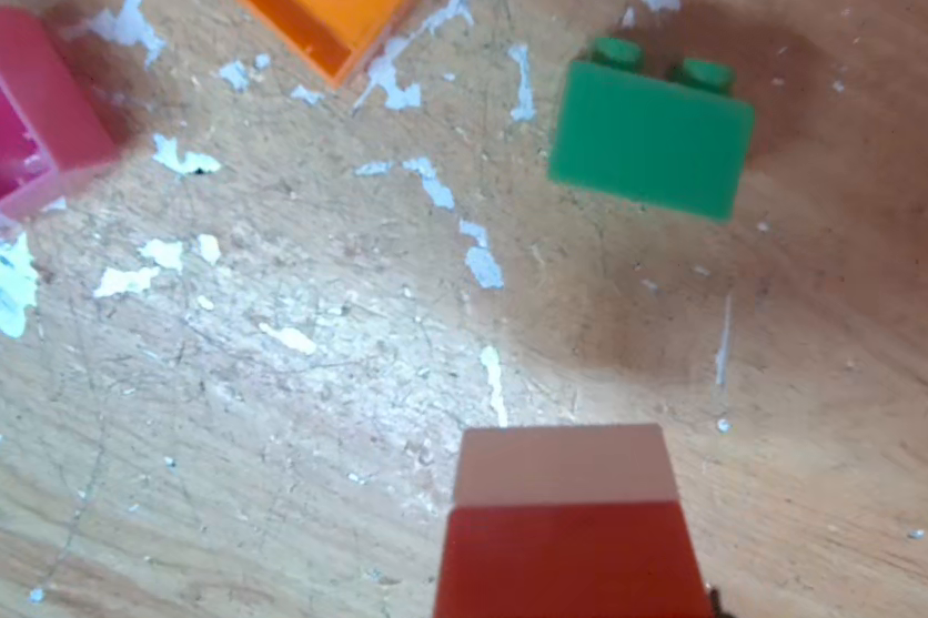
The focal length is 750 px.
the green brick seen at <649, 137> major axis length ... 3.2 centimeters
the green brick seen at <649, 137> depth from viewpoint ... 12.4 centimeters
